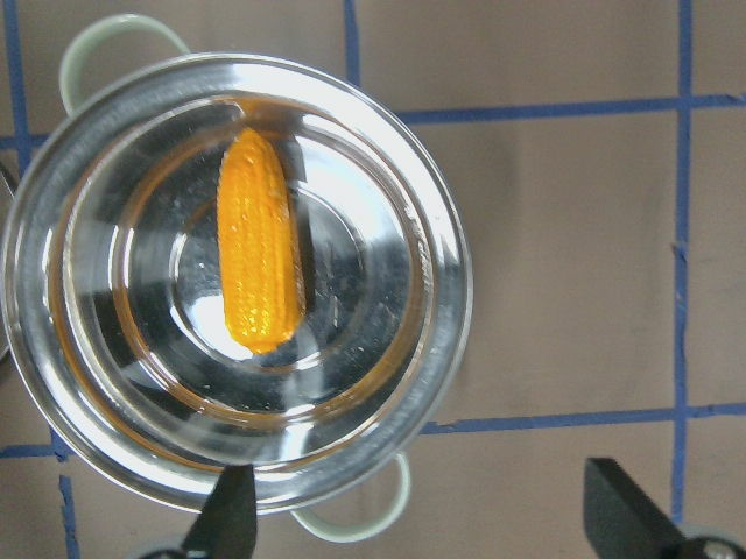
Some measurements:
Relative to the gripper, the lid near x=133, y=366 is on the left.
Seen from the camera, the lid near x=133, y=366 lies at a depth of 336 millimetres.
